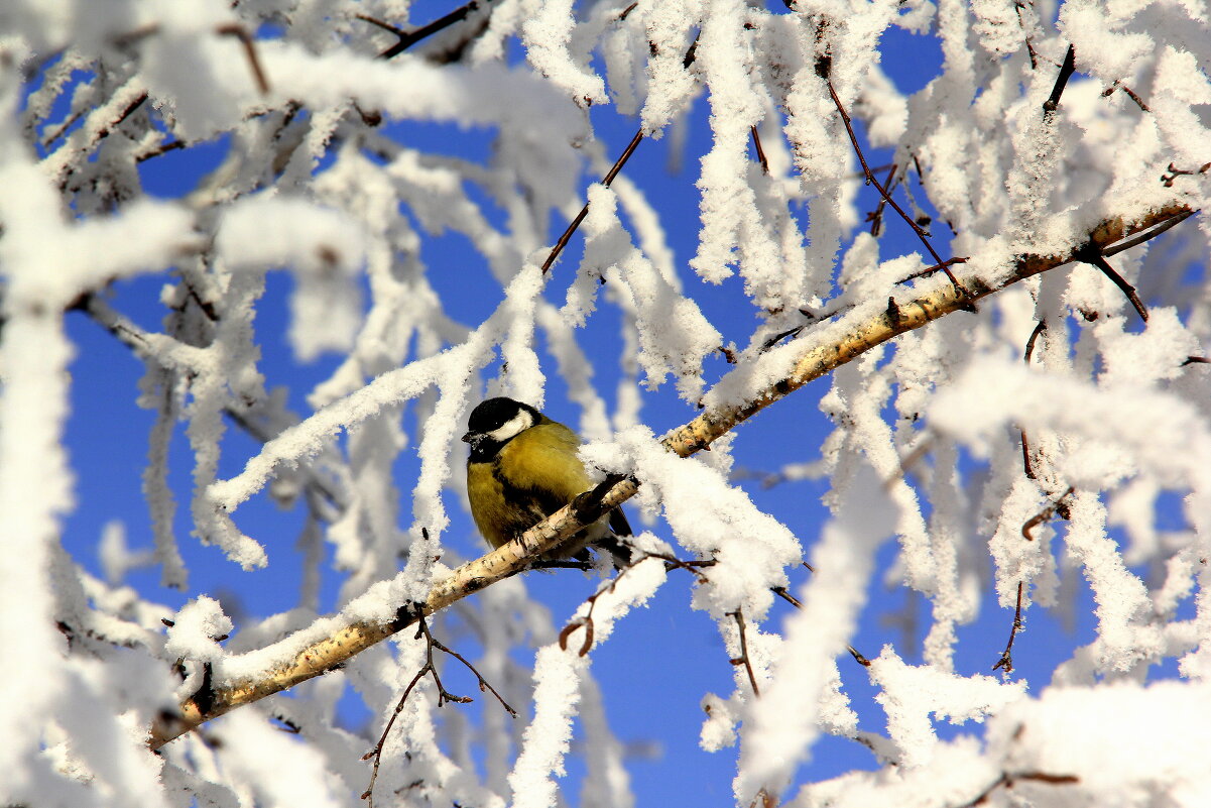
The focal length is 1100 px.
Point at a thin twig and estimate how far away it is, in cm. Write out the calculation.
Pixel: (890, 200)
Edges: (825, 79), (970, 309)
Apparent size = √((970 - 825)² + (309 - 79)²) = 272 px
Physical size ≈ 11.1 cm
Depth = focal length × physical size / apparent size = 1100 × 11.1 / 272 = 44.9 cm
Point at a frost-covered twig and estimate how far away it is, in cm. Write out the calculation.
Pixel: (615, 492)
Edges: (150, 739), (1175, 201)
Apparent size = √((1175 - 150)² + (739 - 201)²) = 1158 px
Physical size ≈ 50.7 cm
Depth = focal length × physical size / apparent size = 1100 × 50.7 / 1158 = 48.2 cm
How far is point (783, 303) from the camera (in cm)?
46.2
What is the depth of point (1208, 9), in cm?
45.1
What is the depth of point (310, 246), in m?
0.295
